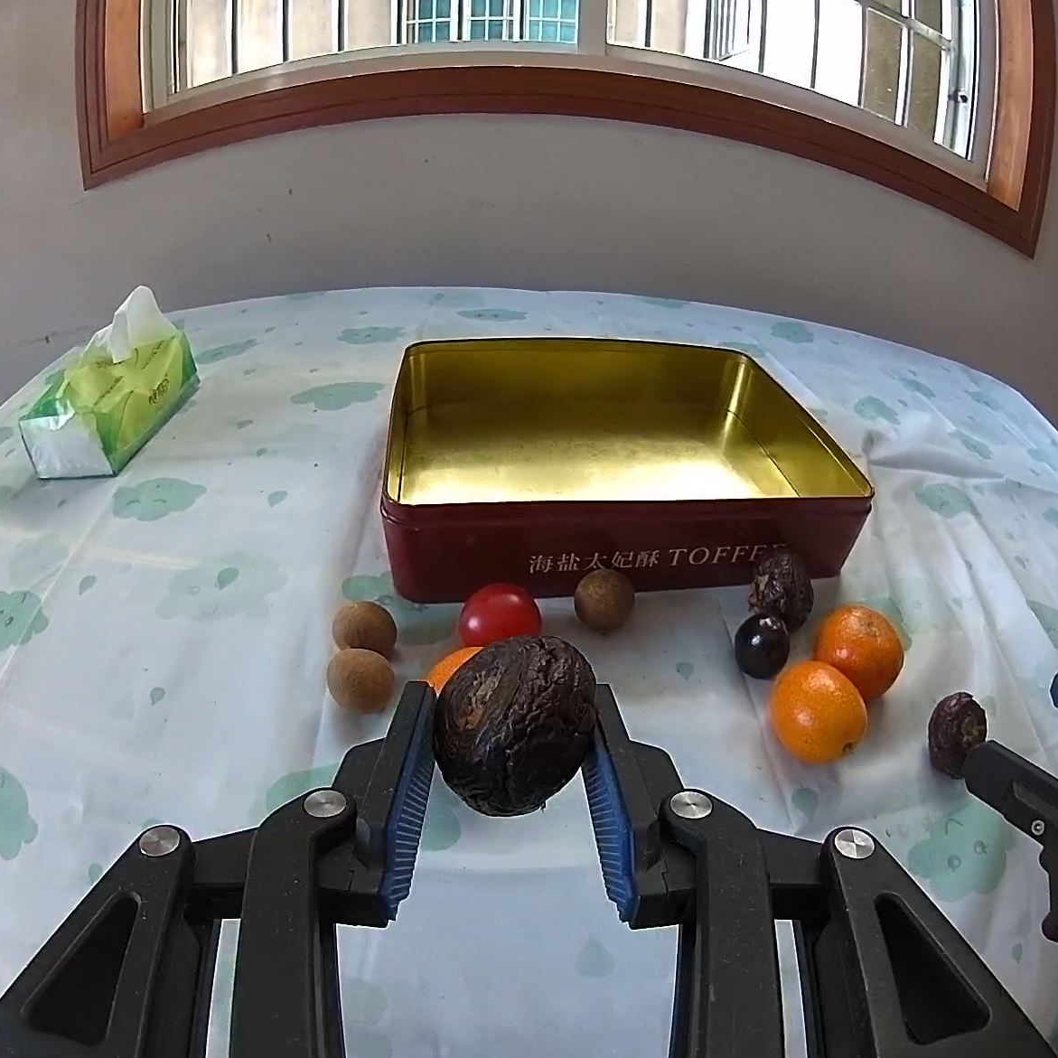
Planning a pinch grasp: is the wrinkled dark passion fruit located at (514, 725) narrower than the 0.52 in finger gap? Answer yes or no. No
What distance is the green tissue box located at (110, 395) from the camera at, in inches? It's roughly 11.8 in from the lens.
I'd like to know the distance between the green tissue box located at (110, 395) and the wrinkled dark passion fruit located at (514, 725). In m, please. I'd say 0.370 m.
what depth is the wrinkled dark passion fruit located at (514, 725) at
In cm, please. About 9.6 cm from the camera.
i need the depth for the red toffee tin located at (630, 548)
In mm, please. Depth: 230 mm.
